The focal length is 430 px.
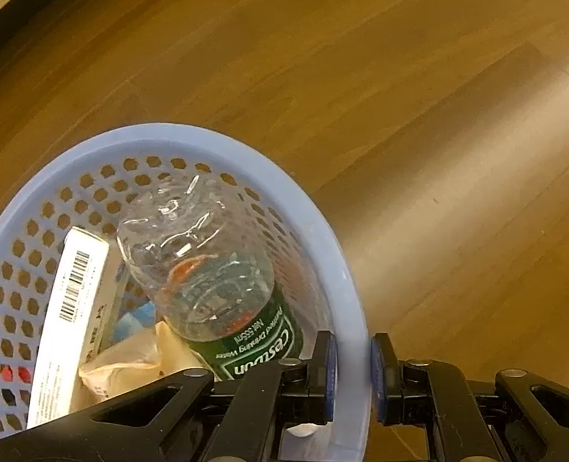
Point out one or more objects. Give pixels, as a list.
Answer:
- white box (71,314)
- basket (348,279)
- clear plastic bottle (204,262)

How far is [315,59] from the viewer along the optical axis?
0.42 meters

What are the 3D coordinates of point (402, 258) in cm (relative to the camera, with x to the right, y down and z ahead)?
(9.5, 2.2, 33.9)

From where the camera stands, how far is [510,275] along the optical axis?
1.040 feet

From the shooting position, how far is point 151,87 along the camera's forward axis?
1.474 feet

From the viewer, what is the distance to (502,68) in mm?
379

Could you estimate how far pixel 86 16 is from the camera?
52.6 cm

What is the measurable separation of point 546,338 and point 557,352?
0.63 inches

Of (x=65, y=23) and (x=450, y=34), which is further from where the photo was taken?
(x=65, y=23)

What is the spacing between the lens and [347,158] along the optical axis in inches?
14.80

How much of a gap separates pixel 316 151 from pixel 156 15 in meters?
0.30

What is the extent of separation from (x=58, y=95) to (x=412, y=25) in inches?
17.22

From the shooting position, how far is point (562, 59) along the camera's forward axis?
36.9 cm

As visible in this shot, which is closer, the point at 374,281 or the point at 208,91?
the point at 374,281

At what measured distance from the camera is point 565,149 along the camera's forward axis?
13.35 inches

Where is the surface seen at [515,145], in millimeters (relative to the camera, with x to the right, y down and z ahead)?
(209, -81, 350)

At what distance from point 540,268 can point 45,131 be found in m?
0.56

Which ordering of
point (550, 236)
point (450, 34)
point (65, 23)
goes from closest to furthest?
point (550, 236) → point (450, 34) → point (65, 23)
